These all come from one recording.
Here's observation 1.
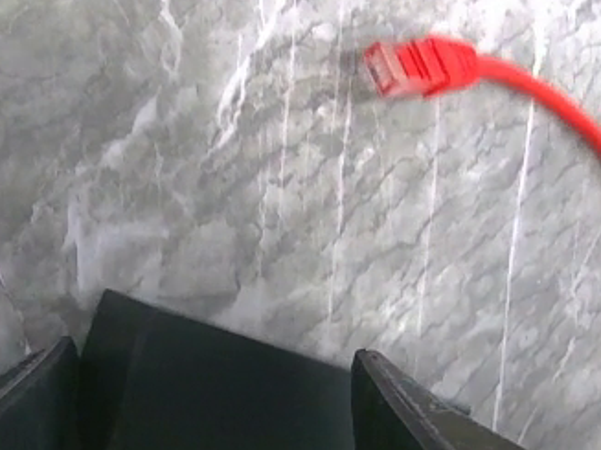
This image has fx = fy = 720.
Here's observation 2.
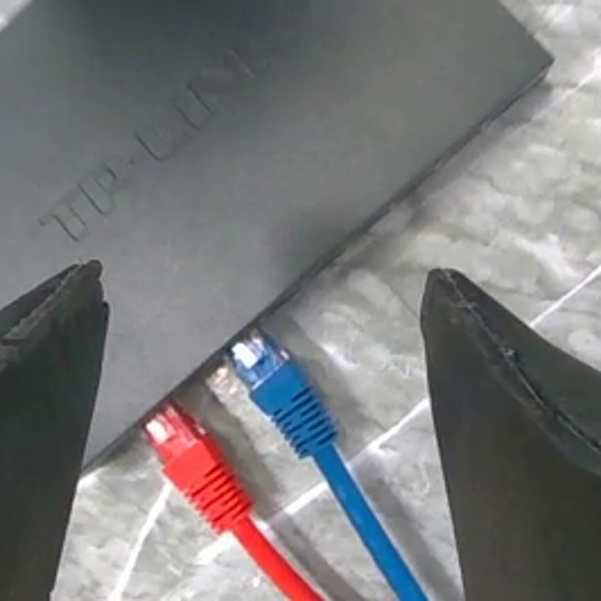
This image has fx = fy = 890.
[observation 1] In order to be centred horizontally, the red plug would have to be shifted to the left.
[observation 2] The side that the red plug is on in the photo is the left.
